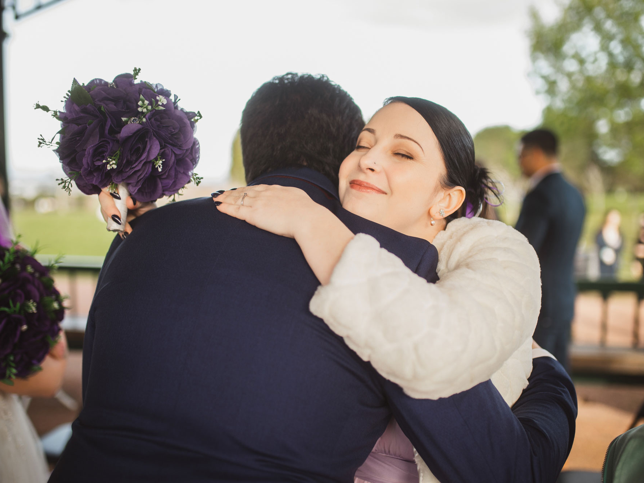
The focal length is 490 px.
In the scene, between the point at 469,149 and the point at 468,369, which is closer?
the point at 468,369

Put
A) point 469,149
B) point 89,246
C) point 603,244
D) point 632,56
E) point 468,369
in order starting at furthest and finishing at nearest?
point 89,246
point 632,56
point 603,244
point 469,149
point 468,369

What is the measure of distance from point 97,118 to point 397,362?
49.9 inches

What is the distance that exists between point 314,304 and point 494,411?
0.56 metres

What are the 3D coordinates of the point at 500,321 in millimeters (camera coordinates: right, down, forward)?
(437, 195, 1201)

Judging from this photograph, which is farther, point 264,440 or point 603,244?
point 603,244

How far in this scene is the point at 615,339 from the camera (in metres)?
8.15

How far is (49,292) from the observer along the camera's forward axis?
2259mm

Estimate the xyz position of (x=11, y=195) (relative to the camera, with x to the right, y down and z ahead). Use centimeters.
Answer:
(-352, -53, 561)

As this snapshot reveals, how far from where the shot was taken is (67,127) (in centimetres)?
167

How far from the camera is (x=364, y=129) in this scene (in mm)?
1813

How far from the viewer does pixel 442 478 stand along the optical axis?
132 centimetres

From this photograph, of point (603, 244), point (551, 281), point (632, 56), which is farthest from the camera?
point (632, 56)

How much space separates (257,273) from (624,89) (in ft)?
63.1

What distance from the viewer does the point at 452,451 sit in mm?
1228

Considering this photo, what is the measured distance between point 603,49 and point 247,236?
19.3 meters

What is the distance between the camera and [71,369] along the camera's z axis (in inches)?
247

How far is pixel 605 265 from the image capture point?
10480 millimetres

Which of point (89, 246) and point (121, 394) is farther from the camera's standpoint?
point (89, 246)

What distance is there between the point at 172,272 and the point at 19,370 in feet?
4.35

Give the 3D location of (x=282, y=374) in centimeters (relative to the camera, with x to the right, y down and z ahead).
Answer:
(-9, 32, 117)

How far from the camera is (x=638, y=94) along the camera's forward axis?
16.4m

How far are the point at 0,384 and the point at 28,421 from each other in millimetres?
381
